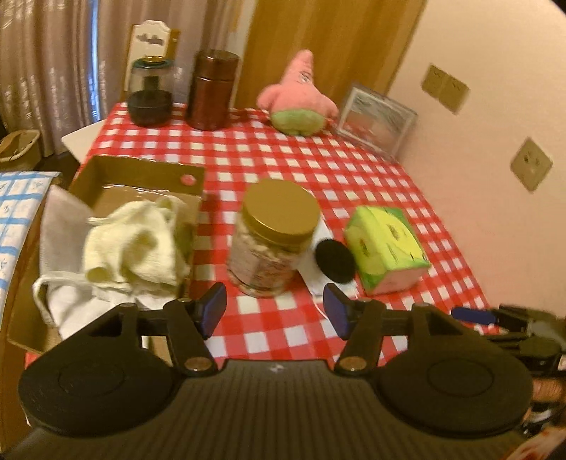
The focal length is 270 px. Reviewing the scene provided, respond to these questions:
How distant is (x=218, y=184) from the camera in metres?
0.495

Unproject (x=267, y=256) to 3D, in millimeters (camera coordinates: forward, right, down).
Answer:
(296, -9, 36)

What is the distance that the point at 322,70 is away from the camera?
0.695m

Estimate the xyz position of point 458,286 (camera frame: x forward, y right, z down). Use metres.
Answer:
(0.459, 0.393, 0.136)

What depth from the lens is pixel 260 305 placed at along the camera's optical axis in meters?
0.350

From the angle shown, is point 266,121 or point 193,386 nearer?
point 193,386

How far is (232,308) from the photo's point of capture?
33.7 centimetres

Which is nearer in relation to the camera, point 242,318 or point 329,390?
point 329,390

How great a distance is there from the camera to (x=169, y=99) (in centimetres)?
56.5

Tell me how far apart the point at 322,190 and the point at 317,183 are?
0.072 feet

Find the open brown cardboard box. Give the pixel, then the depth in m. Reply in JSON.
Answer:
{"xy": [142, 177], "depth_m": 0.413}

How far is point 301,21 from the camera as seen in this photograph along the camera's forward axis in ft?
1.856

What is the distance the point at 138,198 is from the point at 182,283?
21.2 centimetres

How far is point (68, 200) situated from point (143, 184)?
155 millimetres

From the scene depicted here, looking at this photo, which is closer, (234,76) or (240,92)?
(234,76)

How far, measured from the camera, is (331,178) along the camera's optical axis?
0.595 meters

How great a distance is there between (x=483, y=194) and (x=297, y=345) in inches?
21.27

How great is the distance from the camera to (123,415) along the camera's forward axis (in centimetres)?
3.6
